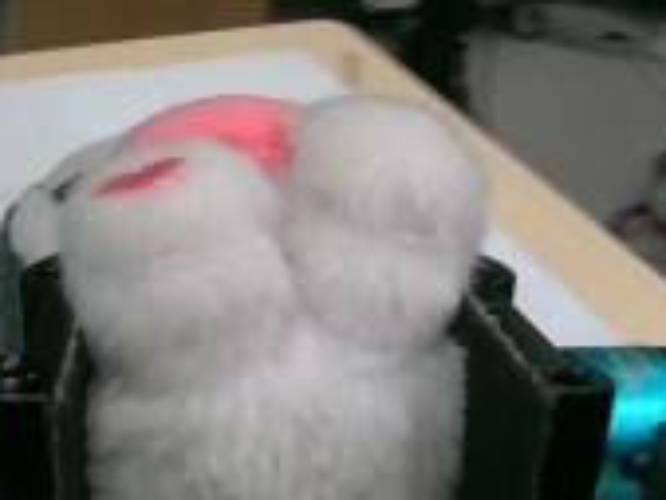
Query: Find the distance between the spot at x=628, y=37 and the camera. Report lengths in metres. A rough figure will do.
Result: 2.60 metres
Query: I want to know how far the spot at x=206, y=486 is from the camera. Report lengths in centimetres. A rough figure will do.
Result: 8 centimetres
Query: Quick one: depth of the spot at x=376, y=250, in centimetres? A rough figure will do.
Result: 9 centimetres
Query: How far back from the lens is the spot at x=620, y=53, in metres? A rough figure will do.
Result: 2.52 metres
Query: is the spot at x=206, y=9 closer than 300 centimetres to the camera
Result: yes
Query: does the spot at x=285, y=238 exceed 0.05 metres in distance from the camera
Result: yes
